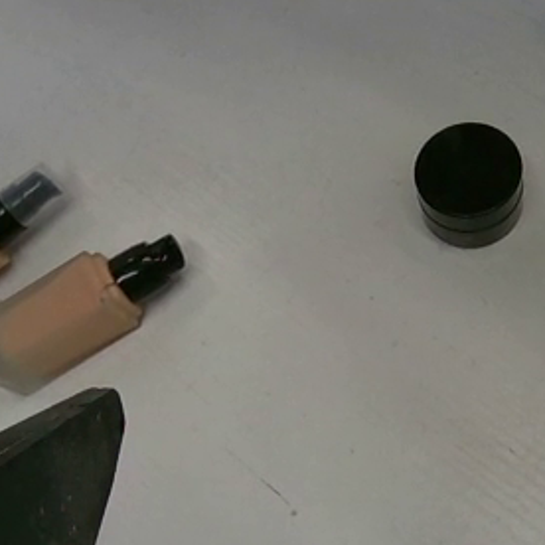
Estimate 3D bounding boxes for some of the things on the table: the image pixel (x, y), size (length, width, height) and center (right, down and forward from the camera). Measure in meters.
black object: [468, 178], [0.046, 0.043, 0.032], [0.085, -0.034, 0.330] m
black object: [143, 269], [0.031, 0.021, 0.027], [-0.052, 0.000, 0.363] m

